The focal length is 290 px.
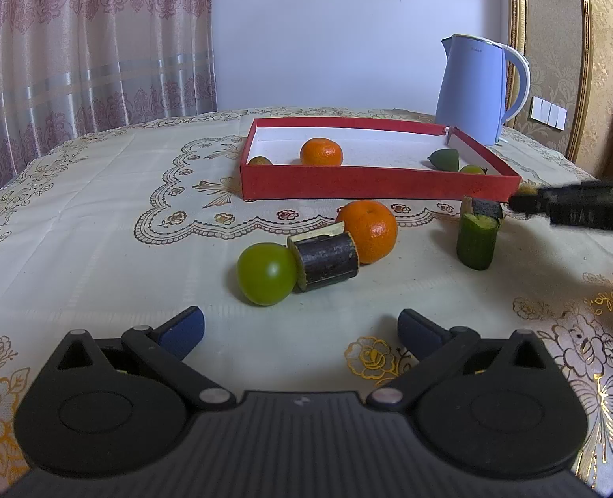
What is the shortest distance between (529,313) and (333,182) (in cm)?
19.0

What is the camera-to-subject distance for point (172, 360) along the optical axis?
73 mm

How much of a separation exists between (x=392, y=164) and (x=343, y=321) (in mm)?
246

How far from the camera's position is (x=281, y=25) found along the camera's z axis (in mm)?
922

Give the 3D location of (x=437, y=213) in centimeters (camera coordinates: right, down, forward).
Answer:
(12.2, -3.3, 25.4)

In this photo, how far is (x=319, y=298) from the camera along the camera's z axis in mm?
168

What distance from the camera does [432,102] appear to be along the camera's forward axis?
100.2cm

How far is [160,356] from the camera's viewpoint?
75mm

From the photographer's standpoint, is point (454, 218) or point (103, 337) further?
point (454, 218)

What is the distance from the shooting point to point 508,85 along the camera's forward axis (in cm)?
72.8

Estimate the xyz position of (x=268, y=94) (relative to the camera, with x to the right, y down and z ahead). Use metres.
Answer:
(-0.162, -0.651, 1.116)

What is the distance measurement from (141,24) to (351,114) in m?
0.800

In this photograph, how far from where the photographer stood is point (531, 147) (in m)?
0.564

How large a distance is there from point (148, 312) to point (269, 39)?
1207mm

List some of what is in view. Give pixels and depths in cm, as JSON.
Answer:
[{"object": "green tomato", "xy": [266, 279], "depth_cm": 14.7}, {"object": "orange", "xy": [368, 236], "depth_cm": 17.7}, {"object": "tablecloth", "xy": [112, 226], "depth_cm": 21.9}]

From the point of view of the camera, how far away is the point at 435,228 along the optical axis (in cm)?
23.3
